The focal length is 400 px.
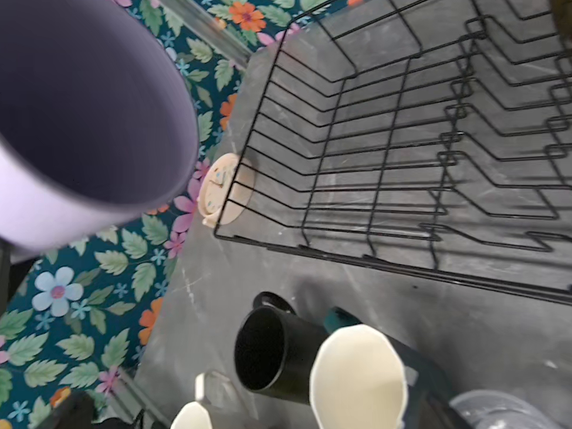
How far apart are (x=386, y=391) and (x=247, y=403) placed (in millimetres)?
275

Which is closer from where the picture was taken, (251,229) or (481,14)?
(481,14)

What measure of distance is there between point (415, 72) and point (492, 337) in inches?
12.61

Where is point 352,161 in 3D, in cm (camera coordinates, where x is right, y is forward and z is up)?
(9.1, 55.2, 7.1)

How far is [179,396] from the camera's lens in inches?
25.20

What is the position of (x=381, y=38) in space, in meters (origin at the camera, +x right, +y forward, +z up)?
(0.145, 0.606, 0.254)

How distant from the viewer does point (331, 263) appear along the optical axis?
0.52 metres

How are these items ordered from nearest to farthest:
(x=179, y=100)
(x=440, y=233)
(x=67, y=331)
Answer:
(x=179, y=100) → (x=440, y=233) → (x=67, y=331)

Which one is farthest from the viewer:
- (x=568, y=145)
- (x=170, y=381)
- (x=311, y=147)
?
(x=170, y=381)

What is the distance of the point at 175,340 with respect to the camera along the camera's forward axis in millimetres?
705

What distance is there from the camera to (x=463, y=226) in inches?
16.18

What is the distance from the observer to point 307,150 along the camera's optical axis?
63.2 centimetres

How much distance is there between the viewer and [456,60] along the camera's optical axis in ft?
1.59

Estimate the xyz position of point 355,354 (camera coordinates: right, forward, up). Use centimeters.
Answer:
(5.4, 32.9, -10.3)

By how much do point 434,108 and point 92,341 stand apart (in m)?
0.74

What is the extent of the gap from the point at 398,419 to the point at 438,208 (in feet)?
0.66

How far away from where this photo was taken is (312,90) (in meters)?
0.65

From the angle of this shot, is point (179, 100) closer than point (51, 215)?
No

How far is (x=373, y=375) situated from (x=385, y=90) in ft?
1.23

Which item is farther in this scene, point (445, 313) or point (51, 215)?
point (445, 313)

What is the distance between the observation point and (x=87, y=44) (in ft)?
0.50

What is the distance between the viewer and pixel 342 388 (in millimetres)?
331

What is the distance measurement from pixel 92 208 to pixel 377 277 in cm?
38.3
